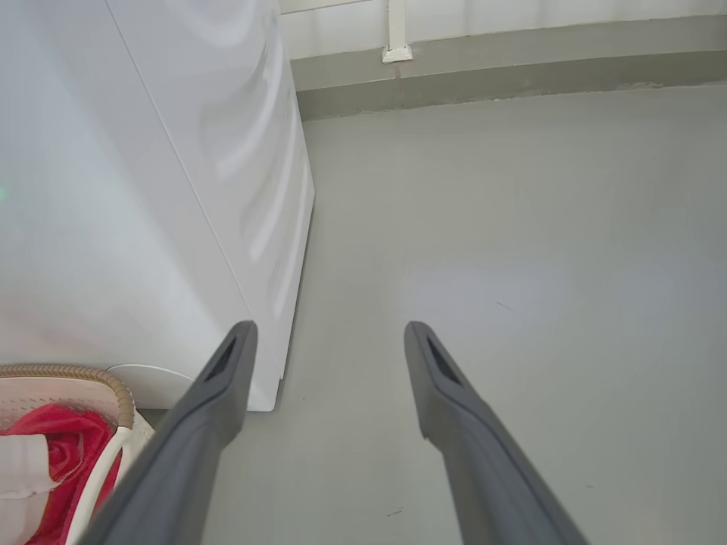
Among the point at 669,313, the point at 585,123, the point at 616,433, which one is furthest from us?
the point at 585,123

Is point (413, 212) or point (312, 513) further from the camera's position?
point (413, 212)

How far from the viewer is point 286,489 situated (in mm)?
380

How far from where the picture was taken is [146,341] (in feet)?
0.985

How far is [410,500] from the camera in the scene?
1.216 ft

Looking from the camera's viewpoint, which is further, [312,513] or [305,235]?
[305,235]

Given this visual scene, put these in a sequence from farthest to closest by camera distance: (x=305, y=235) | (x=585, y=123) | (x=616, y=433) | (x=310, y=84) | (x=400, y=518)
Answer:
(x=310, y=84) > (x=585, y=123) > (x=305, y=235) > (x=616, y=433) > (x=400, y=518)

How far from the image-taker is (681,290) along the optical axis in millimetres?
538

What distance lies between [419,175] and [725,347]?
1.726 ft

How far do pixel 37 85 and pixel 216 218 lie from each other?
145 mm

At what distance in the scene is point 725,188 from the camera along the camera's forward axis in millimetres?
681

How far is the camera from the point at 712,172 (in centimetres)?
71.3

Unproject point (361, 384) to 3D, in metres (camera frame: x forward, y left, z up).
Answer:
(0.465, 0.004, -0.142)

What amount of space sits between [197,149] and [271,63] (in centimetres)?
27.8

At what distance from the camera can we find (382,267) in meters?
0.608

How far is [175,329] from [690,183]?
840 millimetres

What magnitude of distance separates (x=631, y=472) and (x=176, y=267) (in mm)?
467

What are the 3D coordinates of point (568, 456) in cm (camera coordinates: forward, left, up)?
(39.6, -21.2, -19.2)

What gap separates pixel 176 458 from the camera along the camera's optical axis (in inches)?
2.33

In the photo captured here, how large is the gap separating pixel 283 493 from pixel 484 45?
113.8 centimetres

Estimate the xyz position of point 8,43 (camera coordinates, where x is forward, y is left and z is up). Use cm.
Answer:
(14.1, 14.8, 9.7)

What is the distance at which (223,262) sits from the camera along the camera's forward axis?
11.76 inches

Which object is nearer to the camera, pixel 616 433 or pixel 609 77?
pixel 616 433
